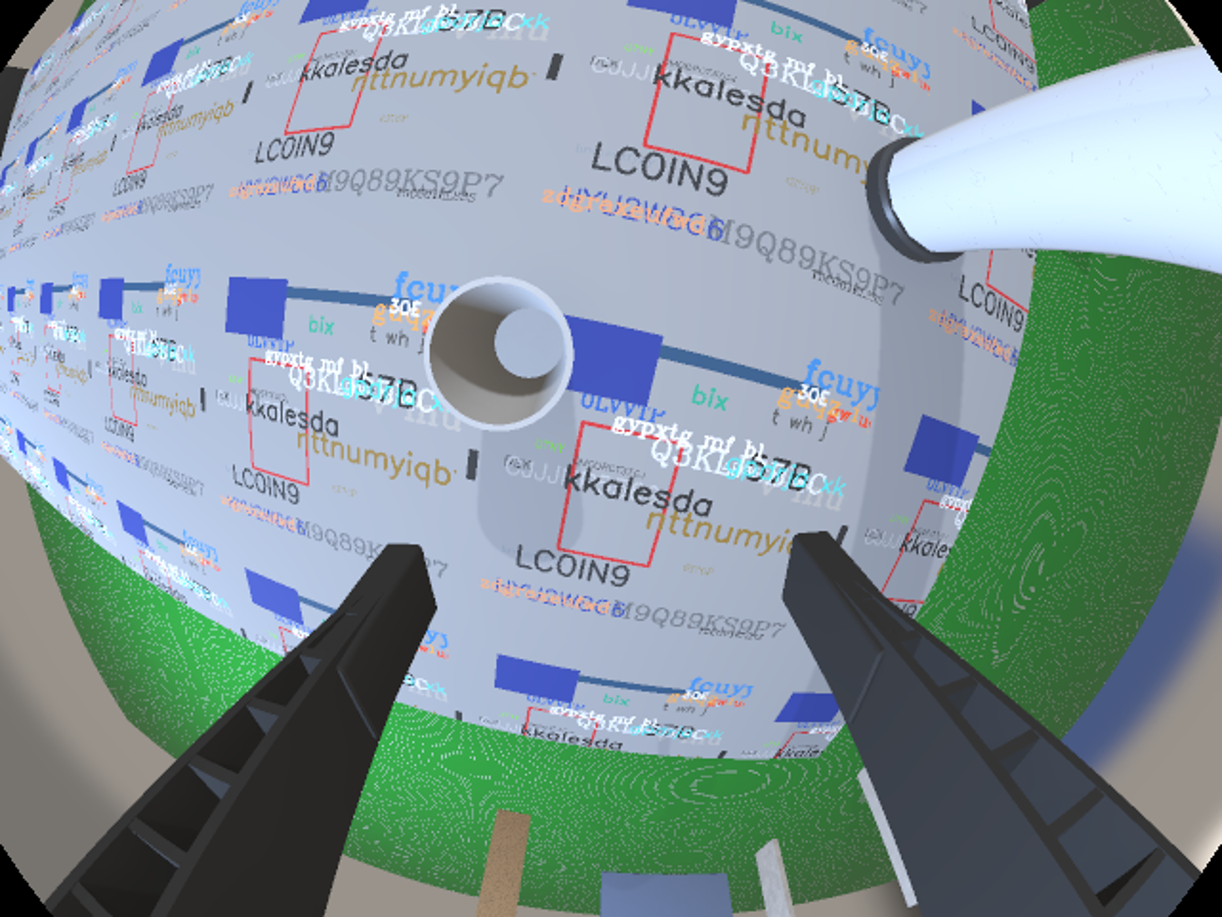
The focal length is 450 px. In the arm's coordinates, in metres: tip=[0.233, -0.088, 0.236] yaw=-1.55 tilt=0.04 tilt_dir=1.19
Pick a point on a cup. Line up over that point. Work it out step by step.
Cup: pixel (499, 354)
Where the gripper would land: (615, 405)
Error right in the picture ≈ -0.070 m
Error up in the picture ≈ 0.034 m
Picture right, in the arm's axes = (cos(yaw), sin(yaw)) = (cos(-1.55), sin(-1.55)) = (0.021, -1.000)
Picture up, in the arm's axes = (-sin(yaw), cos(yaw)) = (1.000, 0.021)
Move = error right × picture right + error up × picture up = -0.070 × (0.021, -1.000) + 0.034 × (1.000, 0.021) = (0.033, 0.071) m
Goal = tip + move = (0.233, -0.088) + (0.033, 0.071) = (0.266, -0.017) m
Length of the move = √(0.033² + 0.071²) = 0.078 m
Lined up before moving (within 0.02 m)? 0.078 ≥ 0.02, so no
